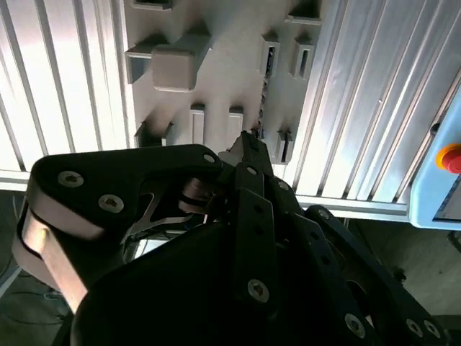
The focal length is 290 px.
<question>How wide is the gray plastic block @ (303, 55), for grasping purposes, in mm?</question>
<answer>20 mm</answer>
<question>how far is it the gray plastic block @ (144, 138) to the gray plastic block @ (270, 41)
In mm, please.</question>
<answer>187 mm</answer>
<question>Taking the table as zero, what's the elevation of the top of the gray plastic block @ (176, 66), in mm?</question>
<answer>144 mm</answer>
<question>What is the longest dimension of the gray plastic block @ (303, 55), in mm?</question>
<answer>41 mm</answer>
